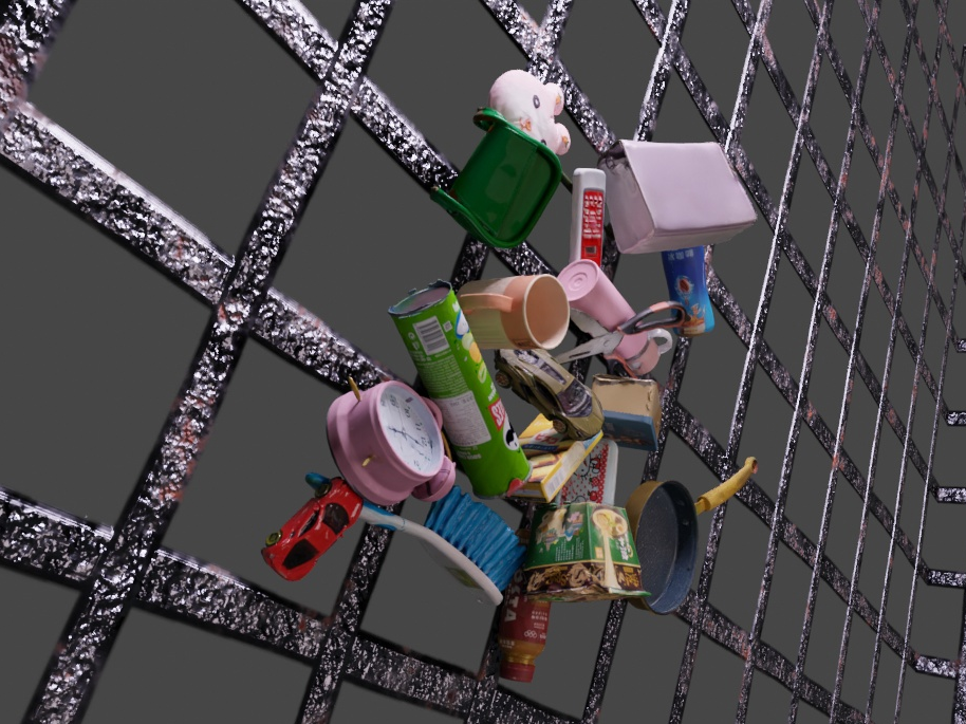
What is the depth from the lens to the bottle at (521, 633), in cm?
115.5
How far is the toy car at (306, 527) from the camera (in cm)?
89.3
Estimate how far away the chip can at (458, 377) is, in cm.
101.9
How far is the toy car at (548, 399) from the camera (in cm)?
114.7
